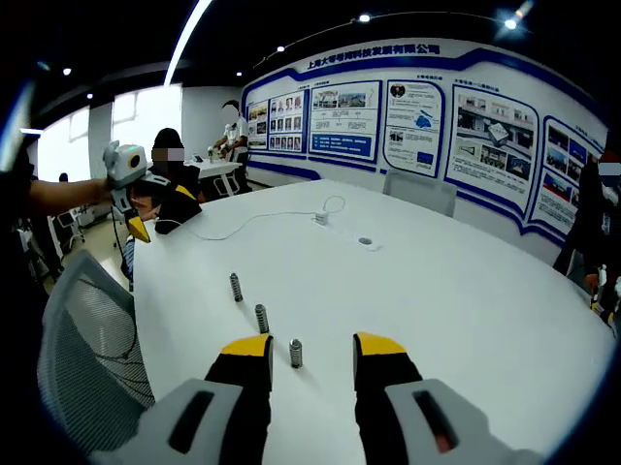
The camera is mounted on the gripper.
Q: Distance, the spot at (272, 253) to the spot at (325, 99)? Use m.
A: Around 2.768 meters
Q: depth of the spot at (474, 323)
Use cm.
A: Around 29.1 centimeters
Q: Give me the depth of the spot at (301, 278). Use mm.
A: Around 423 millimeters
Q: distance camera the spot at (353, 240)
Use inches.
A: Around 23.0 inches
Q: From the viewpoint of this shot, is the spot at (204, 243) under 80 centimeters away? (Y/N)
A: Y
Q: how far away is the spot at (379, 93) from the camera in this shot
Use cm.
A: Around 183.6 centimeters
